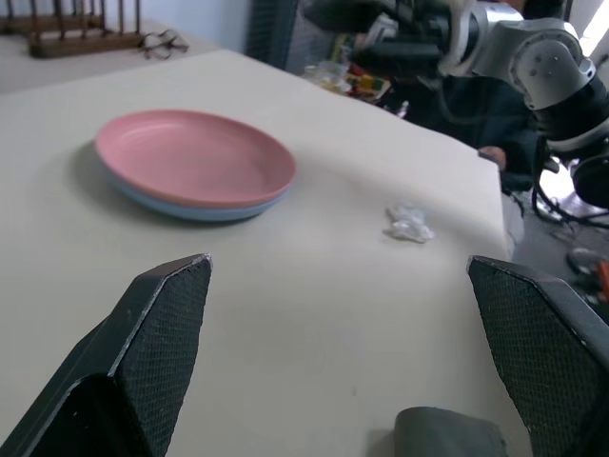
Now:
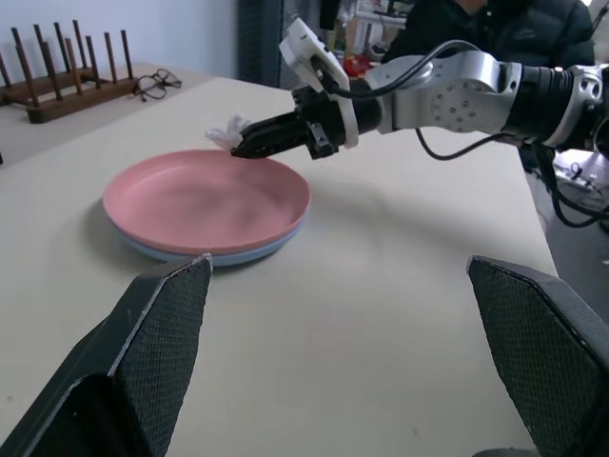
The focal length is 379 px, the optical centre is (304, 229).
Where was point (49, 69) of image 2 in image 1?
[57, 8]
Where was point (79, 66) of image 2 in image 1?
[87, 11]
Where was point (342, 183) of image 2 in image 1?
[329, 165]
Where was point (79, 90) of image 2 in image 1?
[84, 35]
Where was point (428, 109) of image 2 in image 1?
moved
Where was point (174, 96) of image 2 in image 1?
[179, 59]
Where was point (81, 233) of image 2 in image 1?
[70, 168]
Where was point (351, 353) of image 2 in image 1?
[312, 313]
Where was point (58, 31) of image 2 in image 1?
out of view
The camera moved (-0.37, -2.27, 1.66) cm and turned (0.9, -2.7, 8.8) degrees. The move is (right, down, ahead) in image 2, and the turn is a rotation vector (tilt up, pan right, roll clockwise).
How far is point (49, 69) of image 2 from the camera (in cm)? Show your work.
Match in image 1: (57, 8)
Lens distortion: small
Without the rotation = (57, 8) rotated by (-0.9, 2.7, -8.8) degrees = (55, 60)
Shift in y = 60 - 69 = -9 px, too small to triangulate
Estimated depth ~ 61.0 cm
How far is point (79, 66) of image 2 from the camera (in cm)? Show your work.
Match in image 1: (87, 11)
Lens distortion: small
Without the rotation = (87, 11) rotated by (-0.9, 2.7, -8.8) degrees = (83, 58)
Shift in y = 58 - 66 = -8 px, too small to triangulate
Estimated depth ~ 73.4 cm
